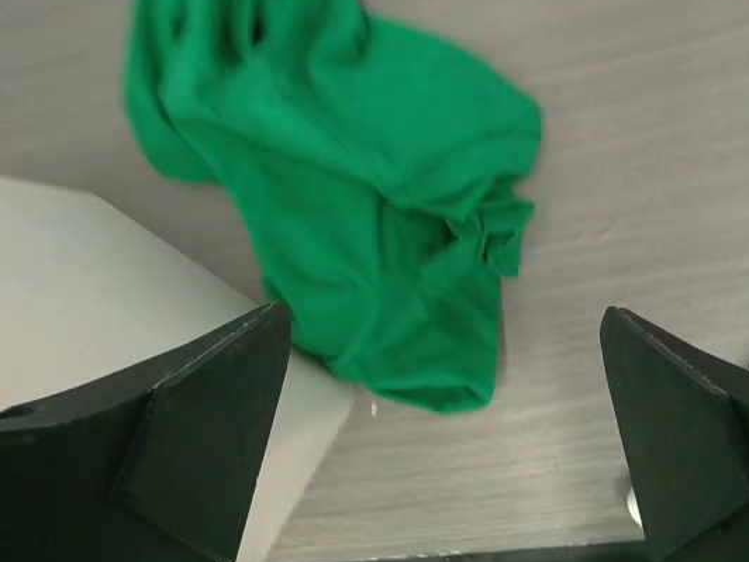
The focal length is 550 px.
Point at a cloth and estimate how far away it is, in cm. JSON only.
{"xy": [368, 147], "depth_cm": 27.4}
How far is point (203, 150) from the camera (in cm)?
33.9
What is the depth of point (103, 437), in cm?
7.2
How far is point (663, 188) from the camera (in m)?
0.333
